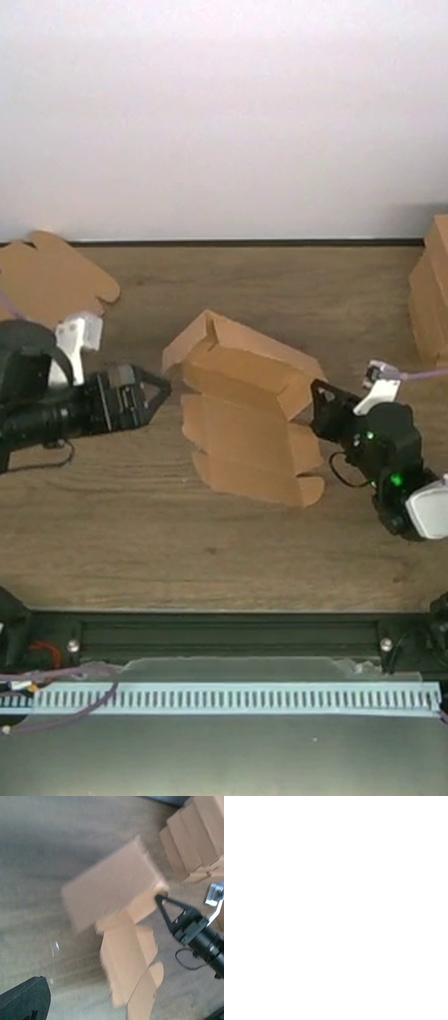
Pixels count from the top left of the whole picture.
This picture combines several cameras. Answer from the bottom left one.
1. If the hand keeps moving straight where it points, how far until the fingertips are level with the box near [114, 885]?
0.106 m
2. I need to center on the box near [114, 885]. Shift left or right?
Left
